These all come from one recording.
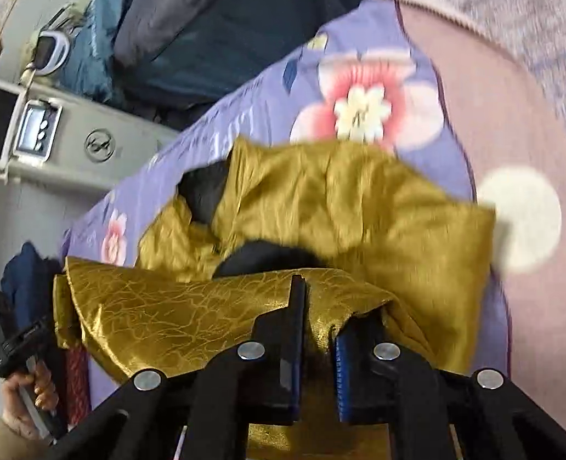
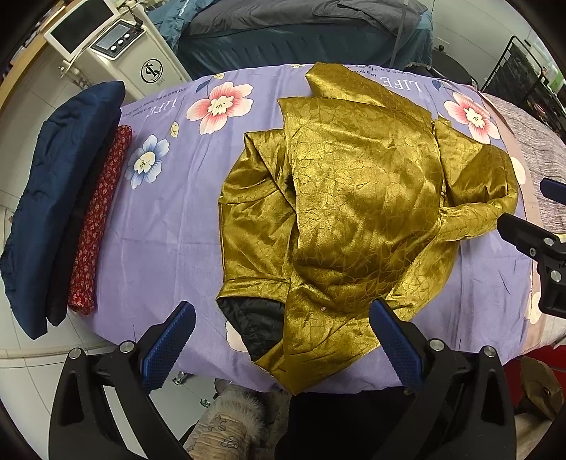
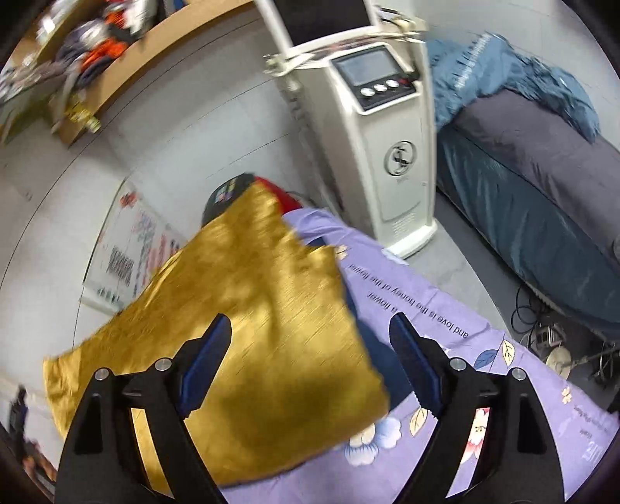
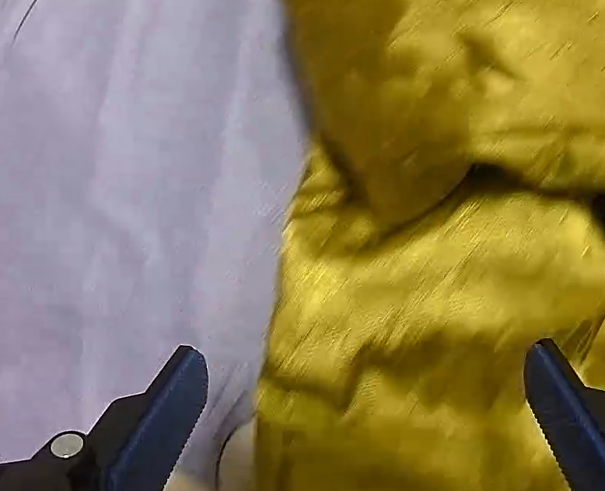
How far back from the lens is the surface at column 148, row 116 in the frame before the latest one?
around 82.1 cm
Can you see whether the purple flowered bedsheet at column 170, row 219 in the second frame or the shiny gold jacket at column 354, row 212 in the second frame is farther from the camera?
the purple flowered bedsheet
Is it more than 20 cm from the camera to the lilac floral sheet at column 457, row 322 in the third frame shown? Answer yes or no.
yes
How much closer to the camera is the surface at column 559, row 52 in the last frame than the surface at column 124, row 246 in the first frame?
50.3 cm
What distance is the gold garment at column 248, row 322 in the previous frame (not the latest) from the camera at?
around 19.2 cm
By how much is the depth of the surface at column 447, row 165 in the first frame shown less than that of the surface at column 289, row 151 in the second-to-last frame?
99.4 cm
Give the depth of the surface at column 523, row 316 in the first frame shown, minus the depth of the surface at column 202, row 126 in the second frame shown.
-25.5 cm
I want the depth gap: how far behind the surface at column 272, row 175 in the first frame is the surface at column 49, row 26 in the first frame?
around 134.0 cm
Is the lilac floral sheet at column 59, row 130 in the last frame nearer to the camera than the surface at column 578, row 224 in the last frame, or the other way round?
the surface at column 578, row 224 in the last frame
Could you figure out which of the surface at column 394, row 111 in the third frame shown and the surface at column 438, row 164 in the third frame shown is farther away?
the surface at column 438, row 164 in the third frame shown
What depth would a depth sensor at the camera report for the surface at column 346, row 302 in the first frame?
around 10.7 cm
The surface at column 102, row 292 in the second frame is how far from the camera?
around 39.6 cm
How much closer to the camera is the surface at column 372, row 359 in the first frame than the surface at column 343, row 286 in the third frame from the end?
12.8 cm
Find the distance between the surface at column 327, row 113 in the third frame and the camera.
around 62.7 cm
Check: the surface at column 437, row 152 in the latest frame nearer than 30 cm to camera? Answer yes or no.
yes
